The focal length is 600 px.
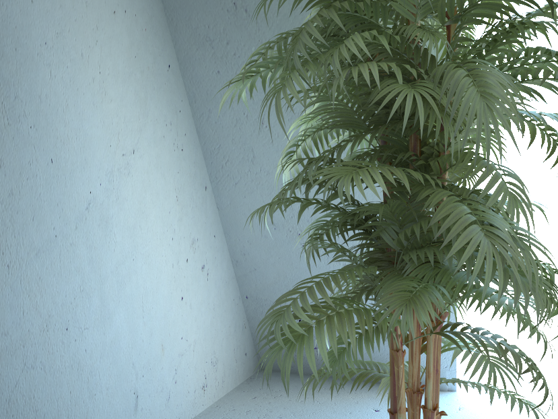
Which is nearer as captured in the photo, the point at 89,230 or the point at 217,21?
the point at 89,230

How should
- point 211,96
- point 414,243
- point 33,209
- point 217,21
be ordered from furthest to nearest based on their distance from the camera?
point 211,96 → point 217,21 → point 33,209 → point 414,243

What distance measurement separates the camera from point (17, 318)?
5.32 feet

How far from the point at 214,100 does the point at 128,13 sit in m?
0.56

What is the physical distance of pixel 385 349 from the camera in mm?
3209

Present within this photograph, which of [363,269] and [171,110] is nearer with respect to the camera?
[363,269]

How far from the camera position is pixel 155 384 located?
2.37 meters

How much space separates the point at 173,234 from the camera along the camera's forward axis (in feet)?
8.18

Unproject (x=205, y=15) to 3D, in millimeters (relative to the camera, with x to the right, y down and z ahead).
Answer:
(-290, -765, 2340)

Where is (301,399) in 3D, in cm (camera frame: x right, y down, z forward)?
(12, 96, 305)

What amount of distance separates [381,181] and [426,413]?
66 cm

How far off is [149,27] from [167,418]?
1.58 meters

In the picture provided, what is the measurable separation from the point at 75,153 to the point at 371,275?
3.33ft

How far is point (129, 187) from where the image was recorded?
7.07 ft

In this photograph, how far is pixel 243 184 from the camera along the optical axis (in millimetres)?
2796

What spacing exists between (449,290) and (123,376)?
1346mm

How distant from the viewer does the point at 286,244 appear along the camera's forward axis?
2948 millimetres

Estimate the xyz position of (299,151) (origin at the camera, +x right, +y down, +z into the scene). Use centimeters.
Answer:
(6, -17, 173)

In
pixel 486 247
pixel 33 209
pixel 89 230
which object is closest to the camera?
pixel 486 247

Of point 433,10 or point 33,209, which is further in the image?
point 33,209

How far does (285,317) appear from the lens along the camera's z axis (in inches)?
46.1

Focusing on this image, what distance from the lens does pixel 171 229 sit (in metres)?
2.48

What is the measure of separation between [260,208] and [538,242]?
722 millimetres
